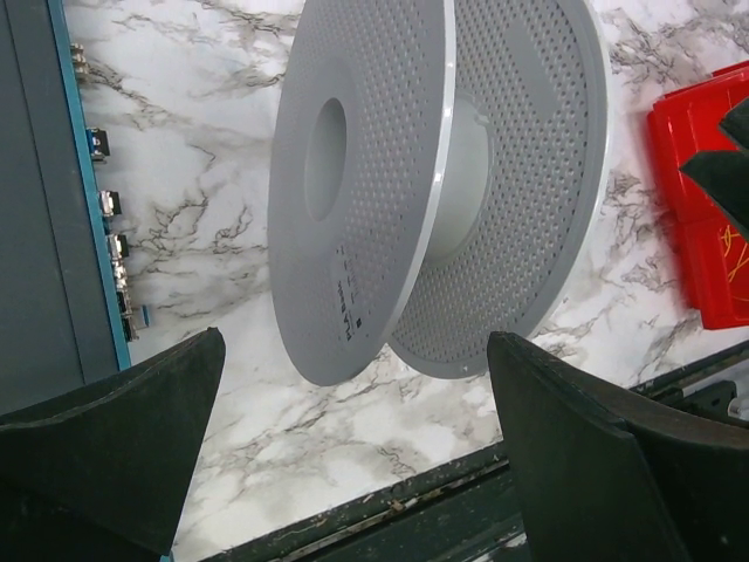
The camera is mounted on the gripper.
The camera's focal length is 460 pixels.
Query: If this photo were rotated 180 degrees, which side of the perforated flange at (531, 55) would the marble at (183, 90) be on: left or right?
Result: Right
Query: If the robot clears objects from left to right in the image, which does it pick first, the perforated flange at (531, 55) or the marble at (183, 90)?
Result: The marble
Query: If the perforated flange at (531, 55) were perfectly sharp in this shot, would any blur on the marble at (183, 90) come from it being in front of the focus or behind the focus?
Result: Behind the focus
